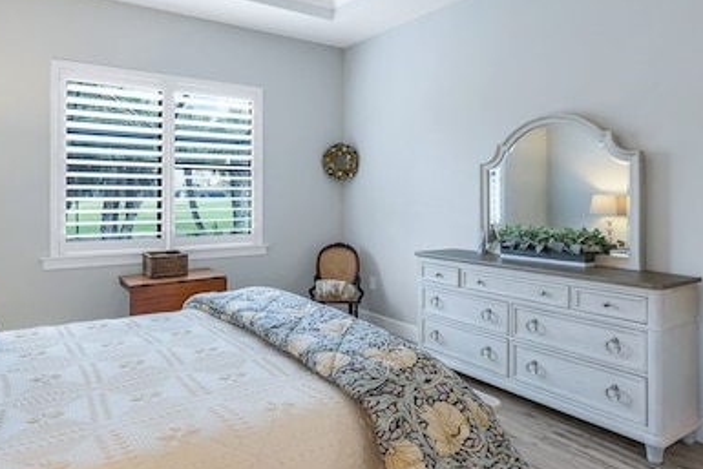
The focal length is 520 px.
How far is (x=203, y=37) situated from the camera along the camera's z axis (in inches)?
167

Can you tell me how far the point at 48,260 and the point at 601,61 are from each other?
399 cm

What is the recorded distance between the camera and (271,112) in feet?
15.5

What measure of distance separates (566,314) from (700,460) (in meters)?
0.88

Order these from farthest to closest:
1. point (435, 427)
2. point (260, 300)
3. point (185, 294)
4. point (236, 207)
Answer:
point (236, 207) > point (185, 294) > point (260, 300) > point (435, 427)

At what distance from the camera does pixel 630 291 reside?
280 cm

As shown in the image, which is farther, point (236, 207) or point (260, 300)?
point (236, 207)

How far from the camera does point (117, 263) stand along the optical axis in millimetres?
3963

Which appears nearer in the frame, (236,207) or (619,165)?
(619,165)

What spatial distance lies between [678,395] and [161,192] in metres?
3.64

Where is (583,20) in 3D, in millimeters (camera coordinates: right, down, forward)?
(1450, -1367, 3378)

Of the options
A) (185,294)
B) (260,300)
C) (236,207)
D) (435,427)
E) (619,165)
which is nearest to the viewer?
(435,427)

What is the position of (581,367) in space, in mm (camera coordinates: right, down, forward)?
(1221, 705, 3035)

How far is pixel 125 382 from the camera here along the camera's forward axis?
175 centimetres

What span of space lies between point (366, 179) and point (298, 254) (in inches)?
38.3

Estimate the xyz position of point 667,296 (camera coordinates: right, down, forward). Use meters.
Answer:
(1.53, 0.29, 2.77)

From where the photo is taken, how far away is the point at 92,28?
12.1ft

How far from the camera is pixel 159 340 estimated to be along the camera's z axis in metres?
2.20

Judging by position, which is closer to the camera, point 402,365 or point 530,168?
point 402,365

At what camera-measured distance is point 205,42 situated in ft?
14.0

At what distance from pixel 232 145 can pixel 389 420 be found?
3429 millimetres

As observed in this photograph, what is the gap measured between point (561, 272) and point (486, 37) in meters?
1.88

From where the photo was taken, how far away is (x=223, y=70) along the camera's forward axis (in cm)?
439
